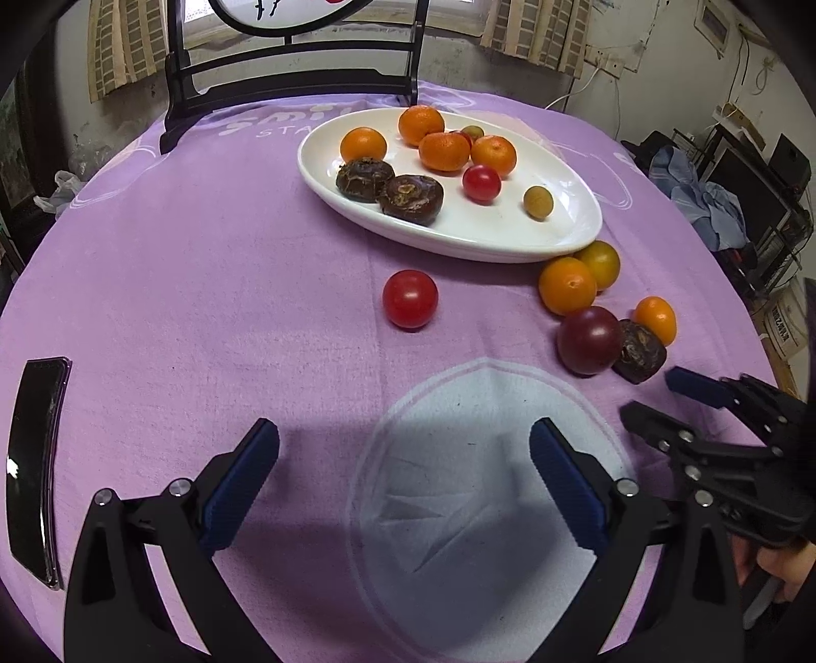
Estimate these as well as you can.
**Would moving the gripper rightward in the image take it from the dark purple tomato seen at [590, 337] toward the small red tomato seen at [409, 293]?
Options: no | yes**
no

**Would pushing the dark wrinkled fruit seen at [412, 199] to the right, as seen from the camera, move it toward the dark purple tomato seen at [590, 337]?
Options: yes | no**
yes

**To crop the dark purple tomato seen at [590, 337] out of the photo while keeping the dark wrinkled fruit seen at [412, 199], which edge should you trim from: bottom or top?
Options: top | bottom**
bottom

